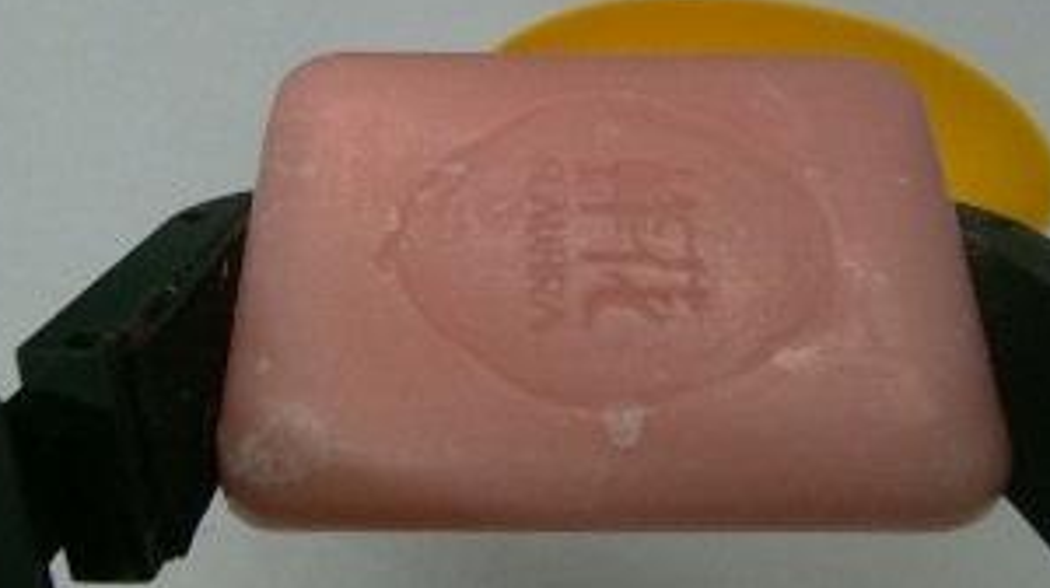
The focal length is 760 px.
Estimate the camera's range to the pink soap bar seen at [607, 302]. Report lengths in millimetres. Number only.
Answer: 75
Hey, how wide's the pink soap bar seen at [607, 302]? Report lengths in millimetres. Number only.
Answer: 51
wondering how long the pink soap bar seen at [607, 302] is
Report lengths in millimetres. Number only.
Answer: 75
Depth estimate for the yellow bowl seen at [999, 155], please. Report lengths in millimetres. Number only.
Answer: 164
